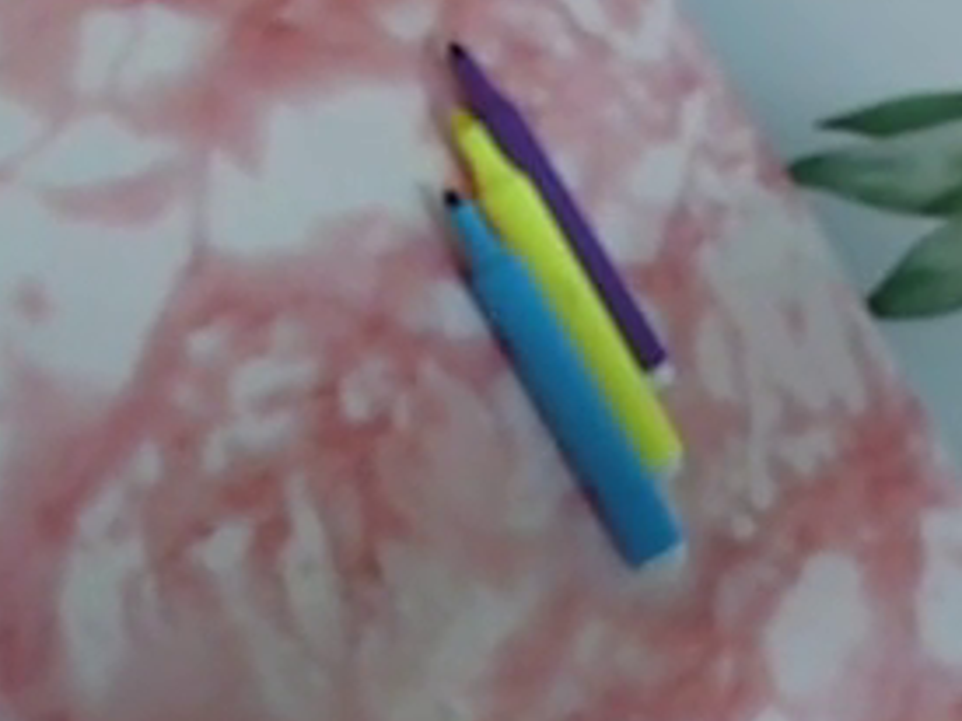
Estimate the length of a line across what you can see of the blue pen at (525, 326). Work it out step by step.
True size ≈ 11.7 cm
Edge pixels: (446, 193), (660, 555)
Apparent size = √((660 − 446)² + (555 − 193)²) = 421 px
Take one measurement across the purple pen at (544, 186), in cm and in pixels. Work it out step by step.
True size ≈ 11.6 cm
Edge pixels: (452, 48), (664, 365)
Apparent size = √((664 − 452)² + (365 − 48)²) = 381 px
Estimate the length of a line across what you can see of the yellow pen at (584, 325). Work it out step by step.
True size ≈ 12.0 cm
Edge pixels: (458, 115), (671, 470)
Apparent size = √((671 − 458)² + (470 − 115)²) = 414 px
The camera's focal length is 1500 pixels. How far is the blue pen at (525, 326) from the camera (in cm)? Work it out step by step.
Distance = focal length × true size ÷ apparent size = 1500 × 11.7 ÷ 421 = 41.7 cm
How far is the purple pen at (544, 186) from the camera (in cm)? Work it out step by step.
Distance = focal length × true size ÷ apparent size = 1500 × 11.6 ÷ 381 = 45.7 cm
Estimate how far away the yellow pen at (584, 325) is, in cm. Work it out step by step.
Distance = focal length × true size ÷ apparent size = 1500 × 12.0 ÷ 414 = 43.5 cm
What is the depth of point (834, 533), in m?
0.52
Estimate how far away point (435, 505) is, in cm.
36.8
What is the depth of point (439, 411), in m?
0.38
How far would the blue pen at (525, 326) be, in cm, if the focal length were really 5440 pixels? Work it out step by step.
Distance = focal length × true size ÷ apparent size = 5440 × 11.7 ÷ 421 = 151.2 cm
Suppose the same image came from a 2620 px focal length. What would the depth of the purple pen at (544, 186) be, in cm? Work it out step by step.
Distance = focal length × true size ÷ apparent size = 2620 × 11.6 ÷ 381 = 79.8 cm
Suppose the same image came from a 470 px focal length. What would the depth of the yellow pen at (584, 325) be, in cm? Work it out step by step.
Distance = focal length × true size ÷ apparent size = 470 × 12.0 ÷ 414 = 13.6 cm
